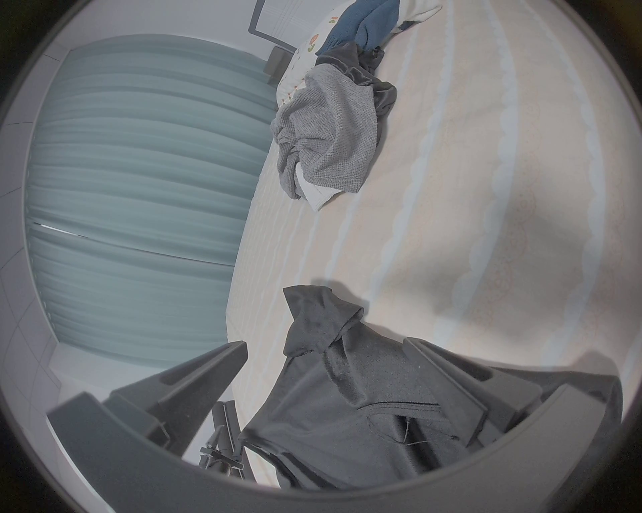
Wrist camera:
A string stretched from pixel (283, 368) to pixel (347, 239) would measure 10.1 inches.
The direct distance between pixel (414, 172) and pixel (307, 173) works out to 5.1 inches.
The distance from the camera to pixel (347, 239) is 8.5 inches.
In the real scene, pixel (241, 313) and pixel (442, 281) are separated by 29.7 inches, point to point.
